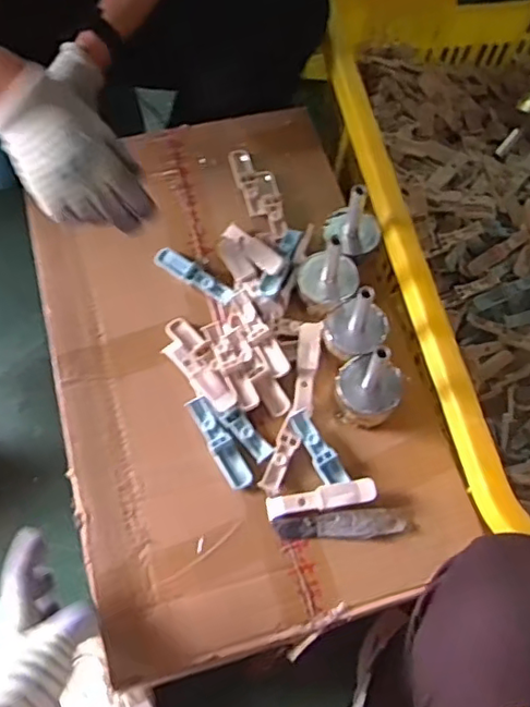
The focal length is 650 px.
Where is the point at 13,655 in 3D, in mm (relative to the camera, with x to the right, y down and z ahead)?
(-161, 194, 411)

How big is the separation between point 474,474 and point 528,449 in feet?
1.01

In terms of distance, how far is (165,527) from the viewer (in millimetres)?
581

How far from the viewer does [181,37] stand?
31.92 inches

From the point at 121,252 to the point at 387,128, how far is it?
1.372 ft

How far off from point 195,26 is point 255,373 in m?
0.45

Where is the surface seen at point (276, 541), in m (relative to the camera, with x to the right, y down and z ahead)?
(0.010, 0.171, 0.583)

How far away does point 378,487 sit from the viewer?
1.984 ft

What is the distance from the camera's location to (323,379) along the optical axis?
64.8 cm

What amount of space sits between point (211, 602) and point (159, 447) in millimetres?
148

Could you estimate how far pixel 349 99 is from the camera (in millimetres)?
724

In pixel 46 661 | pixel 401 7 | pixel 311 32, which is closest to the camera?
pixel 46 661

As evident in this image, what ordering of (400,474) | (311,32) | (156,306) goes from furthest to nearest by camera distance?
(311,32), (156,306), (400,474)

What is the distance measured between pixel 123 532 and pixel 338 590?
0.20 metres

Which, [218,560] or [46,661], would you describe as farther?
[218,560]

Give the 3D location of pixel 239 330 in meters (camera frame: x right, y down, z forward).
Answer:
(-0.025, -0.022, 0.640)

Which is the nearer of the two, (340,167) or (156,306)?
(156,306)

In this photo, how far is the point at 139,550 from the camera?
56.9cm

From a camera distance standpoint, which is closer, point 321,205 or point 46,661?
point 46,661

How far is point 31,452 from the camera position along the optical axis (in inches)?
36.51

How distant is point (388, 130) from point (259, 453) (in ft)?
1.68

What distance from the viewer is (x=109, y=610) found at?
0.54 meters

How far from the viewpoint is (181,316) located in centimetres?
66.3
